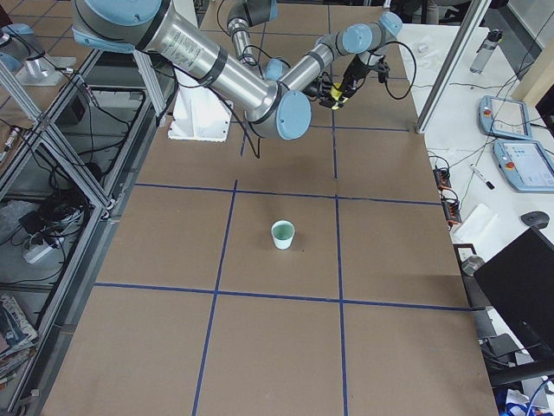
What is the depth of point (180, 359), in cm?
91.2
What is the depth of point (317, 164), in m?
1.339
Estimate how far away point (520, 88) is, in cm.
169.4
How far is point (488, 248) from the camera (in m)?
1.229
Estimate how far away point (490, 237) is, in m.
1.259
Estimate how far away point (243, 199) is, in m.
1.231
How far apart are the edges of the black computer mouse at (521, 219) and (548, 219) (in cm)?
9.6
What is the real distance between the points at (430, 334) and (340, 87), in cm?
89.5
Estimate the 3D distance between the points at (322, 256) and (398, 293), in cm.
26.6
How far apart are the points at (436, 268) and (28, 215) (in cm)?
229.3
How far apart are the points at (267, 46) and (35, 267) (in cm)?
186.2
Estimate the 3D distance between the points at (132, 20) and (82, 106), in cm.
245.1
